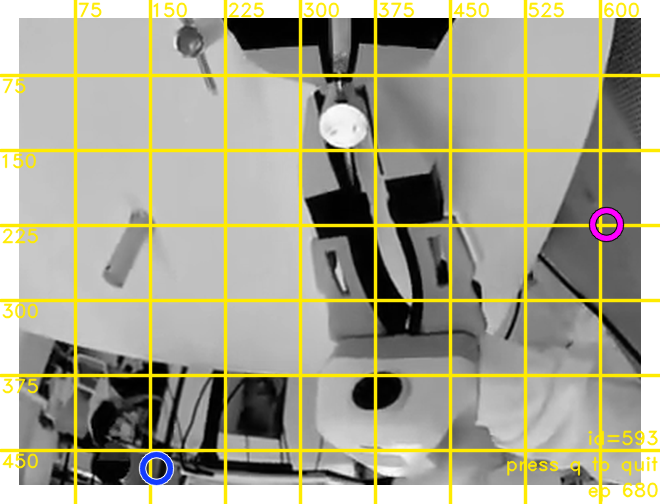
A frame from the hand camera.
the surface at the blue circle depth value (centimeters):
129.3
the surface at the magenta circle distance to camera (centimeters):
19.5
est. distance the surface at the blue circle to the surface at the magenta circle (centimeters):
190.9
